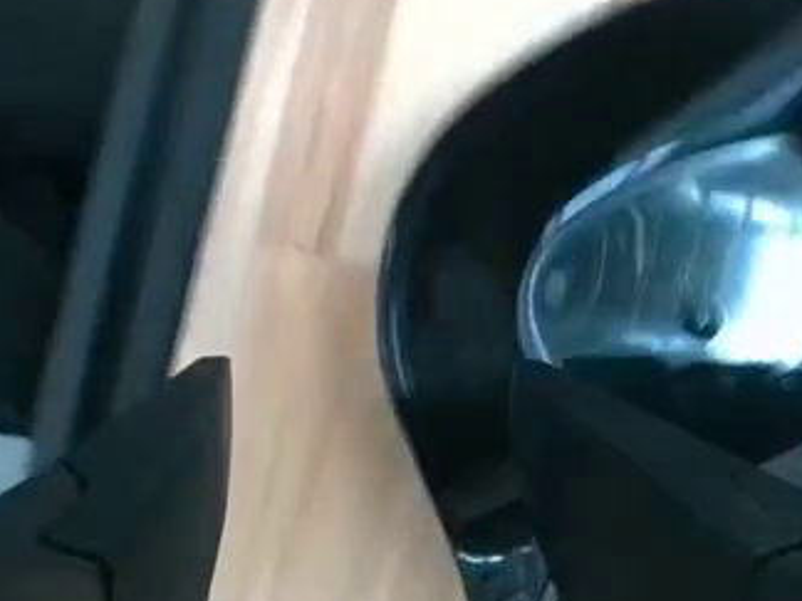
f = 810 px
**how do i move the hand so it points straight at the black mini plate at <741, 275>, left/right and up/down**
48 millimetres right, 16 millimetres up

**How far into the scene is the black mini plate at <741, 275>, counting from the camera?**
about 106 millimetres

